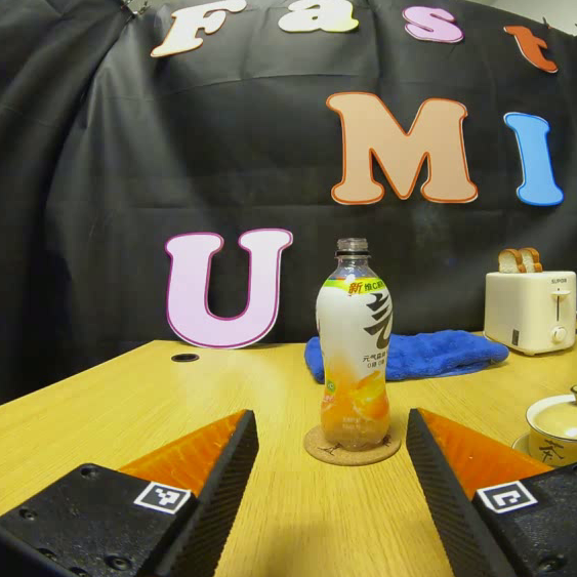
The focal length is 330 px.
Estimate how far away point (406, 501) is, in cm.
17.3
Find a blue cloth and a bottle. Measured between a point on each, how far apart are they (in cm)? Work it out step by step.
Blue cloth: at (450, 352), depth: about 47.8 cm
Bottle: at (355, 305), depth: about 22.9 cm
Gap across the image: about 20.3 cm
Depth gap = 47.8 - 22.9 = 24.9 cm
Straight-line distance = sqrt(gap across the image^2 + depth gap^2) = sqrt(20.3^2 + 24.9^2) = 32.1 cm
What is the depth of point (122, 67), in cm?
63.7
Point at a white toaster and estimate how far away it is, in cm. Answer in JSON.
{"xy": [527, 298], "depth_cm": 48.6}
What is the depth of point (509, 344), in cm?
53.0
